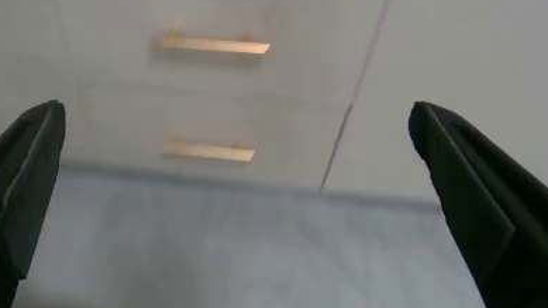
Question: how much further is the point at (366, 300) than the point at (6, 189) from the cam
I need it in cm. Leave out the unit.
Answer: 75.5

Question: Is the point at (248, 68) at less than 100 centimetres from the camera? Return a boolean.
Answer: True

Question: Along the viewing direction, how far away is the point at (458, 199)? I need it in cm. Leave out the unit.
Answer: 11.8

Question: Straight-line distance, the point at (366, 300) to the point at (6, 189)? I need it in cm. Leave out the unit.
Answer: 82.2

